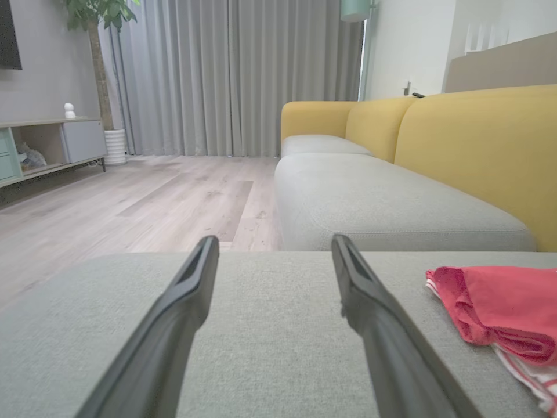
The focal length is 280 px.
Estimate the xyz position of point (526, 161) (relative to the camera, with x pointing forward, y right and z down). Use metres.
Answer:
(0.744, 0.655, -0.125)

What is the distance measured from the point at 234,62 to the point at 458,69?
252.9 cm

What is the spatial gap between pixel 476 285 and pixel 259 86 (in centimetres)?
356.6

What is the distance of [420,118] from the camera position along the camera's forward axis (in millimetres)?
1356

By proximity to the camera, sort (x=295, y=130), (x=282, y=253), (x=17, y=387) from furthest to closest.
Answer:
1. (x=295, y=130)
2. (x=282, y=253)
3. (x=17, y=387)

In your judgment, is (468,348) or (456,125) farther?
(456,125)

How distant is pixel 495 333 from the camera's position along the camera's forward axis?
23.5 cm

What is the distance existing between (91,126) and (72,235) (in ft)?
4.989

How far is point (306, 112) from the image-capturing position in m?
2.756

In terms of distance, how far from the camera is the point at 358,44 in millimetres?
3327

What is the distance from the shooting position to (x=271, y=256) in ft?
1.399

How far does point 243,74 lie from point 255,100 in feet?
1.033

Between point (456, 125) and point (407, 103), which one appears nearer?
point (456, 125)

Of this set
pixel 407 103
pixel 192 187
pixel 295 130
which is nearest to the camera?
pixel 407 103

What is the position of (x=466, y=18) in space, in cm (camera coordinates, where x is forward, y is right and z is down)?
(156.8, 103.3, -105.1)

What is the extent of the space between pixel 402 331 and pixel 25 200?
7.975 ft

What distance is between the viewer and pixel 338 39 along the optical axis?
3306 millimetres

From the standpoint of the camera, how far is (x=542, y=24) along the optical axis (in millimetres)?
1306

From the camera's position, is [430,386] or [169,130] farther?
[169,130]

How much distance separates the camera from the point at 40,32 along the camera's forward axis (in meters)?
2.227

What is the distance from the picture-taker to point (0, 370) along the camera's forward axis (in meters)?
0.224

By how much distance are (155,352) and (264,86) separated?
3711mm

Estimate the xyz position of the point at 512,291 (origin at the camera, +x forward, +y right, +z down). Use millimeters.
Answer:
(252, 213, 75)
